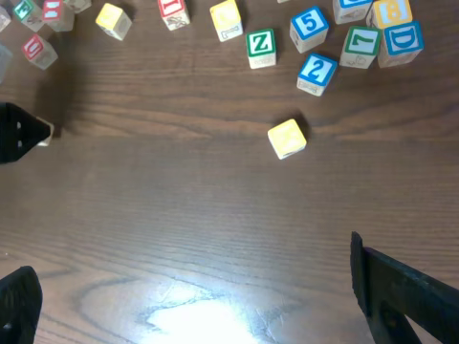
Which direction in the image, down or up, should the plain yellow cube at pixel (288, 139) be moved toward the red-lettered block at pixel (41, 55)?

up

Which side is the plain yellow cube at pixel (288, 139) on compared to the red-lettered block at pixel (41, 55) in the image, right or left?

right

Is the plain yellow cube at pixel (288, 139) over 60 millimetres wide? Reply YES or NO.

NO

